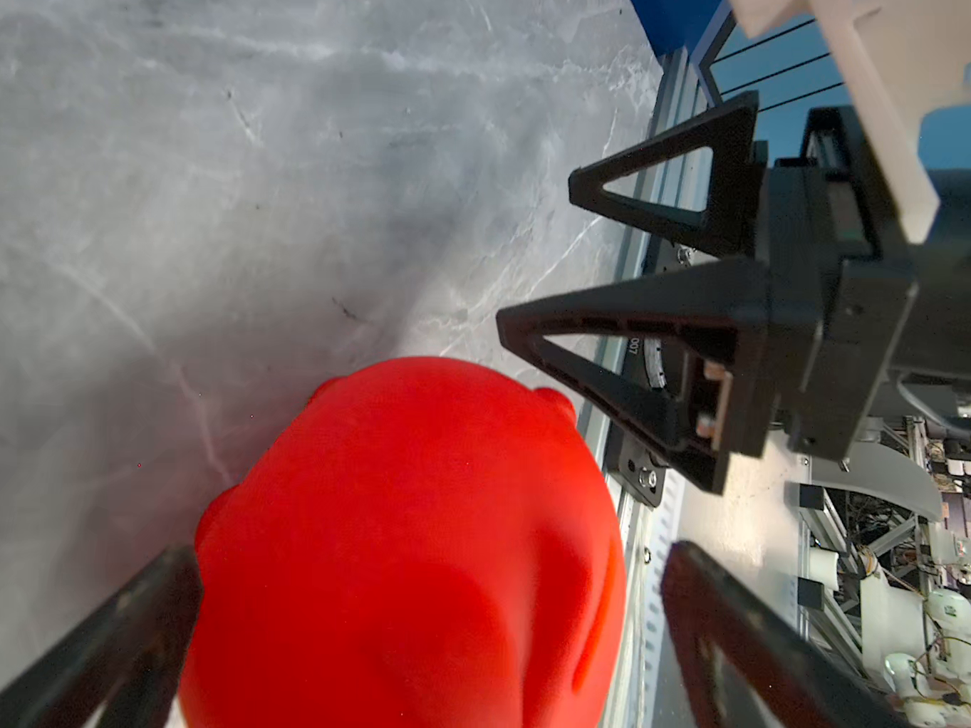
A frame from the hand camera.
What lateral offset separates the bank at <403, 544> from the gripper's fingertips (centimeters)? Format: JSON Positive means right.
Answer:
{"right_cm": -0.6}
